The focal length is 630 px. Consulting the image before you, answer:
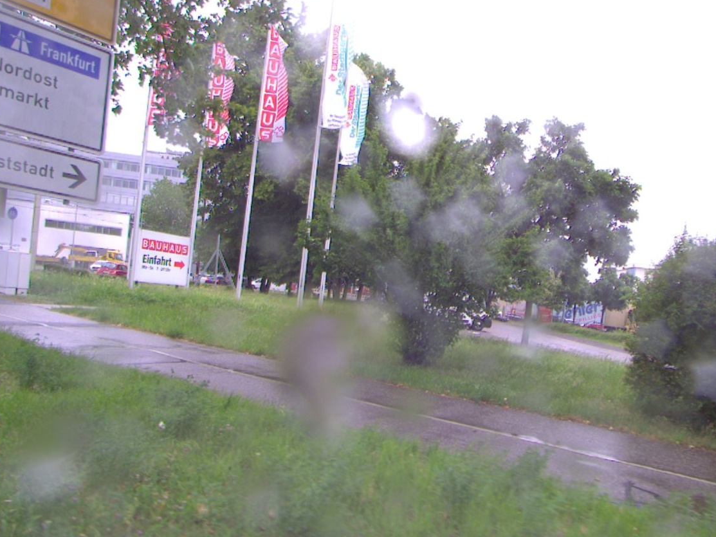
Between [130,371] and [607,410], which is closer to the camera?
[130,371]

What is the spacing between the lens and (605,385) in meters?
11.9

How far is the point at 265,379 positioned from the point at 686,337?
656cm

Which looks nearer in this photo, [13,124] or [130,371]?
[13,124]

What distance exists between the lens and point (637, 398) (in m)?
10.8

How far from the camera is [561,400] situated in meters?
9.52

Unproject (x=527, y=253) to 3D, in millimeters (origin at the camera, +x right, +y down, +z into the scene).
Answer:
(3150, -276, 11572)

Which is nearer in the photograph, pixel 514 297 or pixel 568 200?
pixel 514 297

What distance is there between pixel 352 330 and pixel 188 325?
14.0 ft

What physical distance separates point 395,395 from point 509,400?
5.95 ft

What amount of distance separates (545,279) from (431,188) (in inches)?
123

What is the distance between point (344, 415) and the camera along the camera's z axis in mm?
7824

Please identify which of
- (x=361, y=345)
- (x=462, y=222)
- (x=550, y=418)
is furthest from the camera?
(x=361, y=345)

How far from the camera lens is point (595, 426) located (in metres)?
8.76

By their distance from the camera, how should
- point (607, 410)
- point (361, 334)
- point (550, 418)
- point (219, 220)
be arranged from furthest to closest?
1. point (219, 220)
2. point (361, 334)
3. point (607, 410)
4. point (550, 418)

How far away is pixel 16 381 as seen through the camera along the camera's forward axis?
685 centimetres

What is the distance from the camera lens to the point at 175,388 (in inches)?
304

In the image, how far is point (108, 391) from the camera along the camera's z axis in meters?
7.17

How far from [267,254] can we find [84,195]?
42886mm

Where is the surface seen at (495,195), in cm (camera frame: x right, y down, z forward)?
(281, -143, 1284)

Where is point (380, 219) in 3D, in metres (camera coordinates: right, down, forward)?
(0.45, -0.86, 11.95)

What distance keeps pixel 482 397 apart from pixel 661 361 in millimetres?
2886

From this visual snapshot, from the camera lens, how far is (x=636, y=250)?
18.8 m
